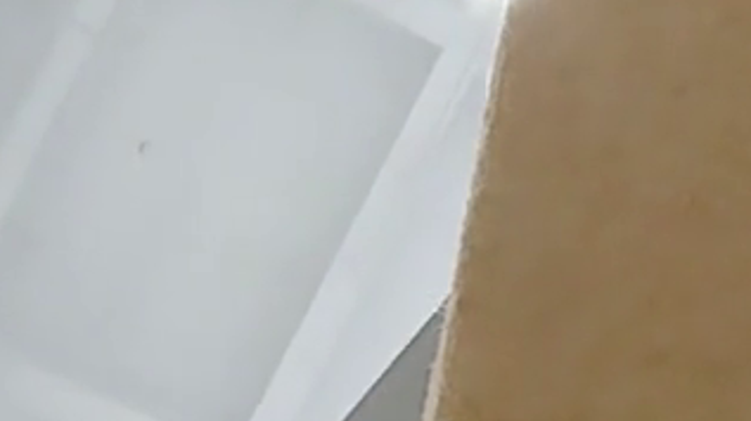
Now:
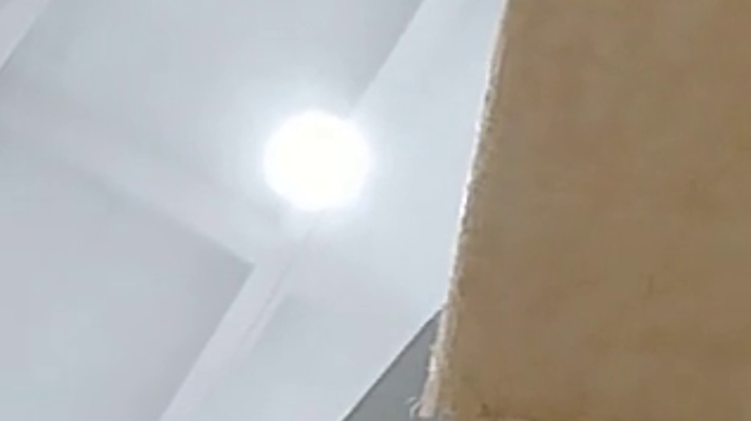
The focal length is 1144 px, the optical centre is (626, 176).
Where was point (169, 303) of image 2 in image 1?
[365, 89]
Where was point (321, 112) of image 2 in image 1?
out of view
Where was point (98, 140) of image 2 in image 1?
out of view
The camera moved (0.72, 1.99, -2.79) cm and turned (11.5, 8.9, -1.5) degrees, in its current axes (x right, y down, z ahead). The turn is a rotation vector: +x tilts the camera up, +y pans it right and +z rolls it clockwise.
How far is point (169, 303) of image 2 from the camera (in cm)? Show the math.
In image 1: (365, 89)
Lens distortion: small
Without the rotation = (365, 89) rotated by (-11.5, -8.9, 1.5) degrees = (167, 312)
Disparity in y = 312 − 303 = 9 px, too small to triangulate
Depth ≈ 322.5 cm
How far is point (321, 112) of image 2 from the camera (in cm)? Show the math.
In image 1: out of view, so can't triangulate
Depth ≈ 333.8 cm
